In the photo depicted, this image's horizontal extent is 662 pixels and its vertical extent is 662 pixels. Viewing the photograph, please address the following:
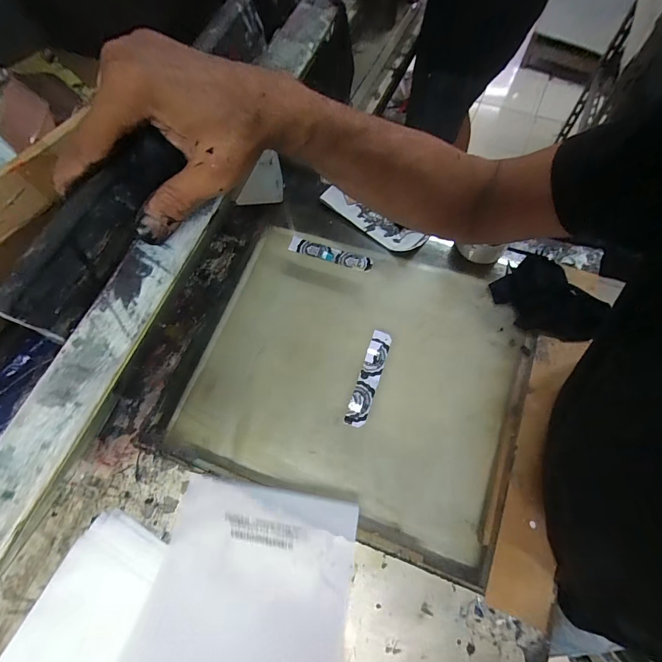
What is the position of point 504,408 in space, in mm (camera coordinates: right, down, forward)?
(273, 122, 549)

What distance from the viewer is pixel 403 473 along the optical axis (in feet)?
1.76

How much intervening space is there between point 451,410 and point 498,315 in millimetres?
175

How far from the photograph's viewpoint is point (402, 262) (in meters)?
0.64

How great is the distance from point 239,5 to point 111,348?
0.870 feet

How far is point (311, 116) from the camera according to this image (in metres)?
0.23

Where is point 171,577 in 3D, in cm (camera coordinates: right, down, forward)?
(-20.7, 32.0, 45.1)

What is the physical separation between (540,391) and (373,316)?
0.28 m

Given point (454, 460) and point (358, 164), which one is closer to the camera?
point (358, 164)

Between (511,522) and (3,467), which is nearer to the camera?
(3,467)

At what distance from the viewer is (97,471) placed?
1.692ft

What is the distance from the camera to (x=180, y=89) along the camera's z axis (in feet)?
0.62

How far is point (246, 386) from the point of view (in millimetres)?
581

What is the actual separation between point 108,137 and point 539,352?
0.60 m

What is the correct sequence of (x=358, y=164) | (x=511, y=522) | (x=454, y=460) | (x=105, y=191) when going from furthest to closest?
1. (x=454, y=460)
2. (x=511, y=522)
3. (x=358, y=164)
4. (x=105, y=191)

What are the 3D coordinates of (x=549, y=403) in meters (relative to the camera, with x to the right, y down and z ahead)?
(0.323, 0.108, 0.516)

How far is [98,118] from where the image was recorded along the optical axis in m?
0.19

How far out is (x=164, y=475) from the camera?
20.18 inches

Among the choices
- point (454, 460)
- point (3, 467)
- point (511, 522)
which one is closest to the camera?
point (3, 467)

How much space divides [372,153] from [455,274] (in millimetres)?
414

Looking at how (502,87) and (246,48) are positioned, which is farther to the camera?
(502,87)

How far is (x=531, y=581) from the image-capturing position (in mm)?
444

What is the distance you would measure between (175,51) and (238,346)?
450 millimetres
